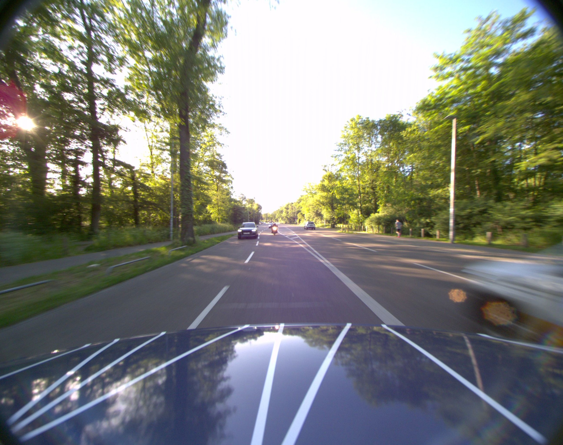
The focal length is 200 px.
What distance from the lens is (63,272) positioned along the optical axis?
6.81 m

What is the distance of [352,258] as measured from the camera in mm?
8864

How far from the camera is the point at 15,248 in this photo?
7.48m

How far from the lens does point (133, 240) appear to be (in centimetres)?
1313

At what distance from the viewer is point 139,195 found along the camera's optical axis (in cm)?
1992

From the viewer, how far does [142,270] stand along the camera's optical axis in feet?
22.2

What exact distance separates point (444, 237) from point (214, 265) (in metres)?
17.6

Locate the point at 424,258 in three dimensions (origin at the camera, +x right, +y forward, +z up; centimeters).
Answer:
(643, 894, -151)

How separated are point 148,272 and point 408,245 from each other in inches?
569

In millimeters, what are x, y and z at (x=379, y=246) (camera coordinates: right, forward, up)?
(6281, 12826, -1419)

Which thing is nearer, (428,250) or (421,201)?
(428,250)

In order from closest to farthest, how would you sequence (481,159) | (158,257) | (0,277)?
(0,277), (158,257), (481,159)

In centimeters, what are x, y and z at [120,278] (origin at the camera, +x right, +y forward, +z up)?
(-488, 597, -162)

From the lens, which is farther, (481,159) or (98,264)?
(481,159)

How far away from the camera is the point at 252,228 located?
2041 cm

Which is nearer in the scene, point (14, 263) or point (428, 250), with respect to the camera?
point (14, 263)

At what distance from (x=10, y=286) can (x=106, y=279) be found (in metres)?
2.03

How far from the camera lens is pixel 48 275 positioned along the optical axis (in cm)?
639

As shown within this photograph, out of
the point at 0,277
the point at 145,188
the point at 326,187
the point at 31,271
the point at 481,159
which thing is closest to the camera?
the point at 0,277

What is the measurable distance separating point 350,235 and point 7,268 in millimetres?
23069

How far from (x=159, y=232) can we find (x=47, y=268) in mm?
8817

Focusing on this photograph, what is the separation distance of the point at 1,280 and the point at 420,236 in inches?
954

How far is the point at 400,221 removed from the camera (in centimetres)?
1889
